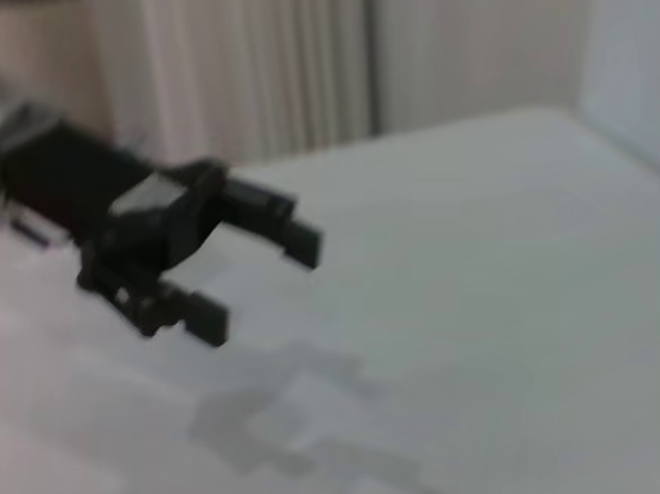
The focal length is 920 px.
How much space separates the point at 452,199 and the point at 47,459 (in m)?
0.372

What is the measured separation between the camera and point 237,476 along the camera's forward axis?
1.619 ft

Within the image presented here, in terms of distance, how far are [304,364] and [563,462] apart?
174 mm

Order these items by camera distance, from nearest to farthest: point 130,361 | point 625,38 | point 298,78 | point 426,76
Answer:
point 130,361
point 625,38
point 426,76
point 298,78

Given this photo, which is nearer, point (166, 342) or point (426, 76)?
point (166, 342)

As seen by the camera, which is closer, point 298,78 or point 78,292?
point 78,292

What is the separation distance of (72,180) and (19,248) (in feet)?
1.031

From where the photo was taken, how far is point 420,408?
52.5cm

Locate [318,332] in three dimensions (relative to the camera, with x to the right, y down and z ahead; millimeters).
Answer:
(-8, 56, 600)

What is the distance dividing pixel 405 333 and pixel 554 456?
141mm

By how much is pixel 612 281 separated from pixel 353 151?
296 millimetres

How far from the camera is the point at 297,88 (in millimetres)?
1747

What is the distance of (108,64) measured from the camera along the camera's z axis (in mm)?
2380

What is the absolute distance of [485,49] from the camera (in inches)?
44.12

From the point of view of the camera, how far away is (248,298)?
643 mm

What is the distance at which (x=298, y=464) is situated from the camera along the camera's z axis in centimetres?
49.6

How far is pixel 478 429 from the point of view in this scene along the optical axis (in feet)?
1.654

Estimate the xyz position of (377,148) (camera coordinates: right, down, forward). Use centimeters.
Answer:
(4.3, -8.9, 83.5)

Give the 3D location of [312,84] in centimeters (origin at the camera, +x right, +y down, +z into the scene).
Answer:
(-3.2, -30.0, 171.9)

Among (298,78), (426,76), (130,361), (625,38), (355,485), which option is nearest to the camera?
(355,485)

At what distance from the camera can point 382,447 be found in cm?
50.0

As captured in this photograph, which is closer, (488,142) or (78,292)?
(78,292)

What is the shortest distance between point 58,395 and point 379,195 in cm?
30.9
